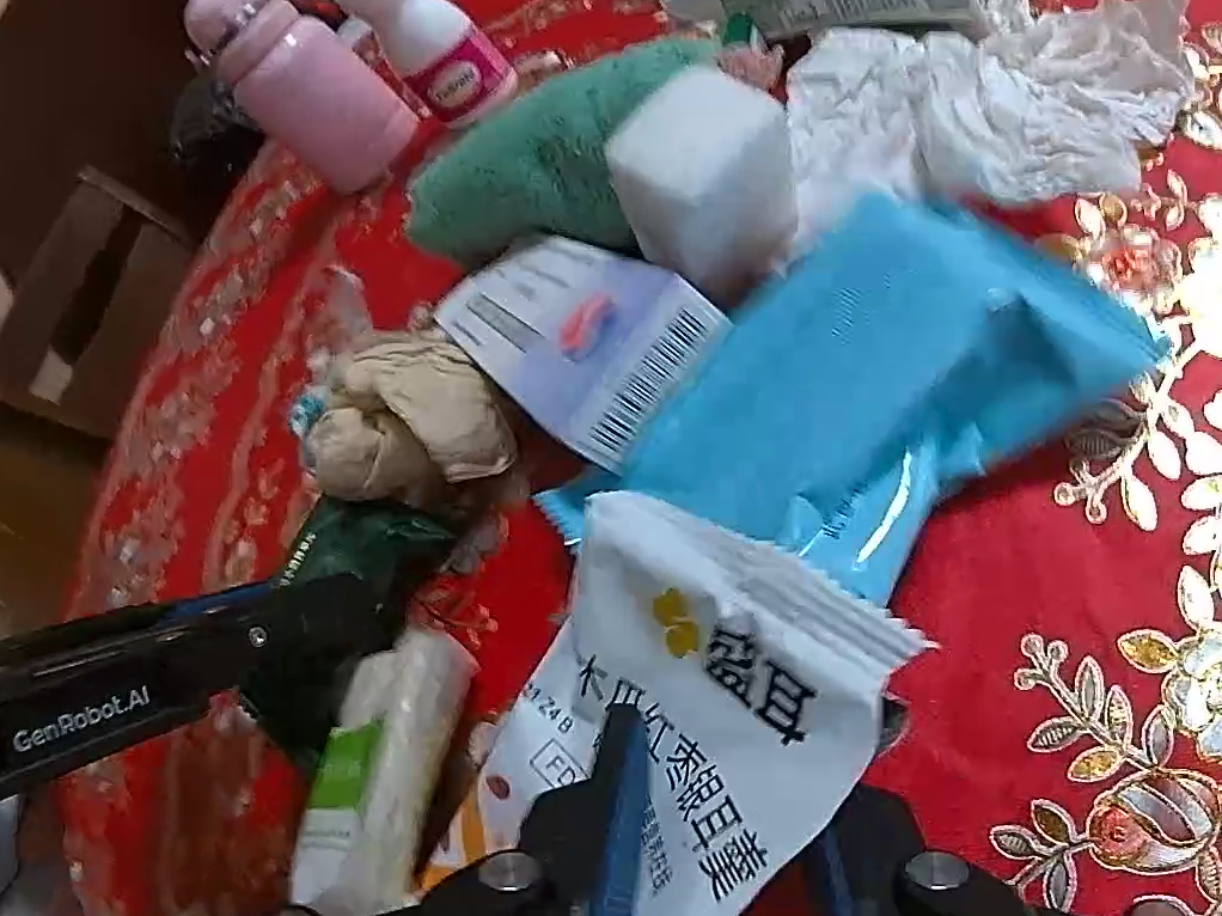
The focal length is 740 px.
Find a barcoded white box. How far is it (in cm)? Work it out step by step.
Location: (578, 328)
Edge pixels: (514, 401), (623, 258)
Apparent size = sqrt((623 - 514)**2 + (401 - 258)**2) = 180 px
True size ~ 4.6 cm
Depth = focal length * true size / apparent size = 740 * 4.6 / 180 = 18.9 cm
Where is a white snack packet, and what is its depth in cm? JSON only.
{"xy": [733, 652], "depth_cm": 9.7}
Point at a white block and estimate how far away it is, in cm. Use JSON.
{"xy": [698, 185], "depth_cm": 14.7}
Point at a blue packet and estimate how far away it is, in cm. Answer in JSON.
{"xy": [888, 364], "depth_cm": 13.6}
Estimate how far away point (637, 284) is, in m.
0.171
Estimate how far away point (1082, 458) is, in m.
0.139
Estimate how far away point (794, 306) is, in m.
0.155
